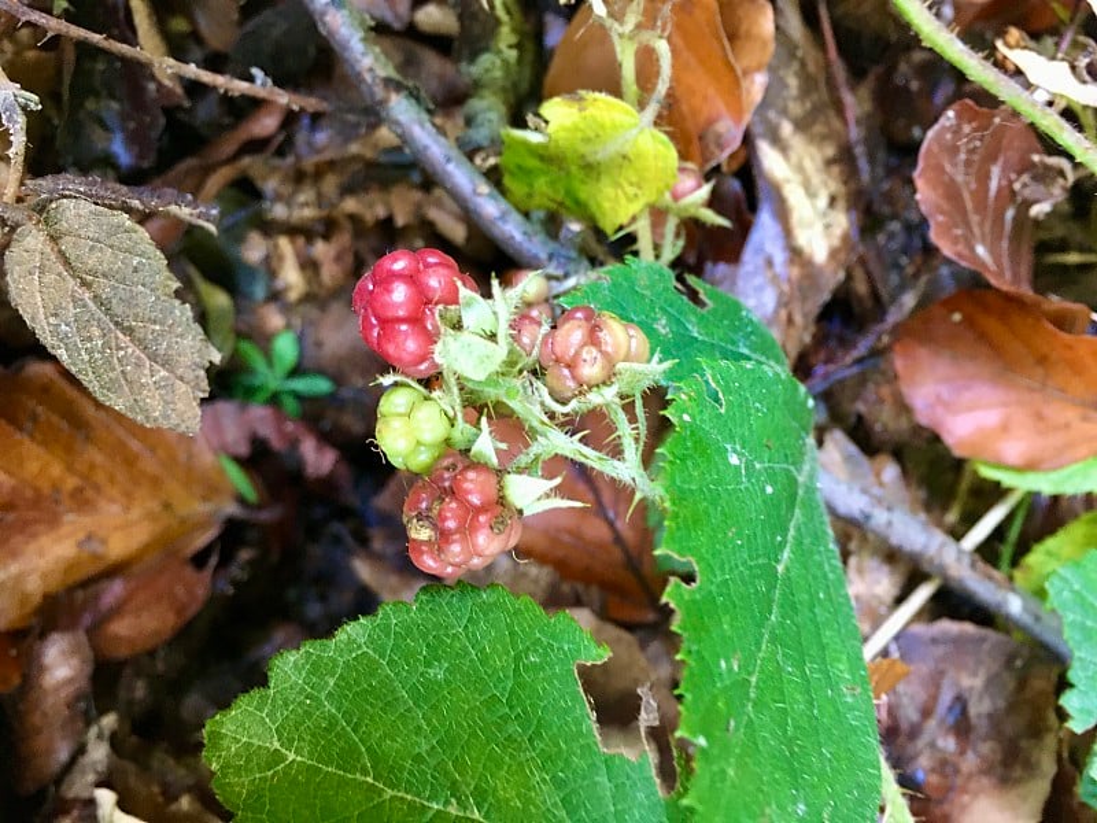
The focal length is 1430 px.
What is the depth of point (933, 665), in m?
0.192
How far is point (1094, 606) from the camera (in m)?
0.175
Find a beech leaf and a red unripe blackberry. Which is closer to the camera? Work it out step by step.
Beech leaf: pixel (979, 191), depth ≈ 19.2 cm
Red unripe blackberry: pixel (407, 306), depth ≈ 14.2 cm
Compare the depths: 14.2 < 19.2
Closer to the camera: red unripe blackberry
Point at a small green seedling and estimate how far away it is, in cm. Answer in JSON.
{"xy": [276, 375], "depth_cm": 19.6}
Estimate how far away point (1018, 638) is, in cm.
19.3
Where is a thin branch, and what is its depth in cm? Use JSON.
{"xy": [942, 558], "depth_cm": 19.0}
